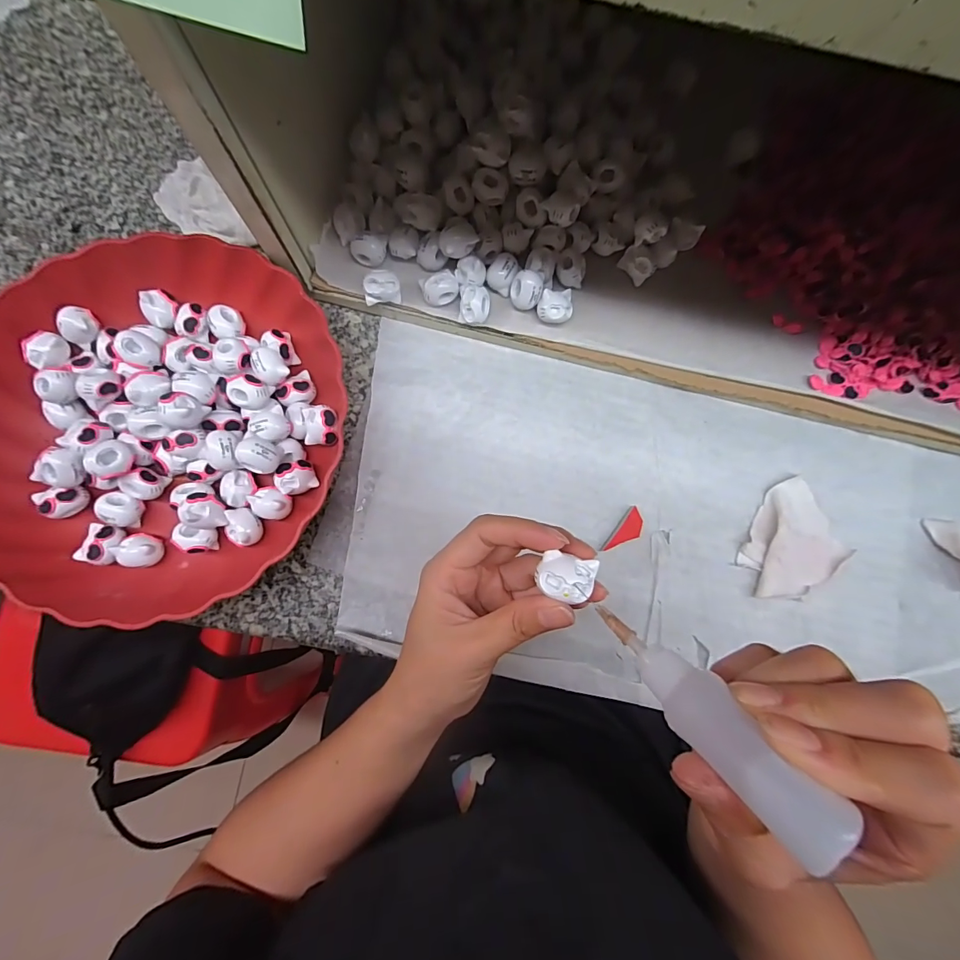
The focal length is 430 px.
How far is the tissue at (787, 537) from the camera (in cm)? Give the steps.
Edge pixels: (768, 489), (828, 579)
True size ~ 7.7 cm
Apparent size = sqrt((828 - 768)**2 + (579 - 489)**2) = 108 px
Depth = focal length * true size / apparent size = 430 * 7.7 / 108 = 30.7 cm
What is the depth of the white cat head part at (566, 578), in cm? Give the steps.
Edge pixels: (535, 571), (595, 584)
True size ~ 2.7 cm
Apparent size = sqrt((595 - 535)**2 + (584 - 571)**2) = 61 px
Depth = focal length * true size / apparent size = 430 * 2.7 / 61 = 19.0 cm
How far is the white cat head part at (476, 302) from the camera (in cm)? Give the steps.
Edge pixels: (474, 284), (474, 325)
True size ~ 2.9 cm
Apparent size = 325 - 284 = 41 px
Depth = focal length * true size / apparent size = 430 * 2.9 / 41 = 30.4 cm
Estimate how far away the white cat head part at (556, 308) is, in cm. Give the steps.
Edge pixels: (536, 307), (573, 307)
True size ~ 2.7 cm
Apparent size = 573 - 536 = 37 px
Depth = focal length * true size / apparent size = 430 * 2.7 / 37 = 31.4 cm
